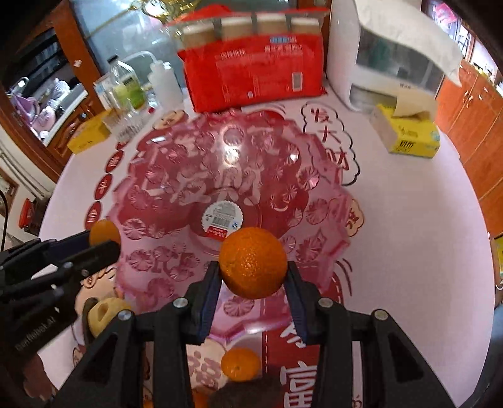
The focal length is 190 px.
1. In standard image coordinates, is the x value of the yellow tissue box at pixel column 399, row 136 greater than half the image width?
yes
2. If this photo were placed immediately to the left of another photo, would the yellow tissue box at pixel column 399, row 136 be closer to the join than to this photo's outer edge?
yes
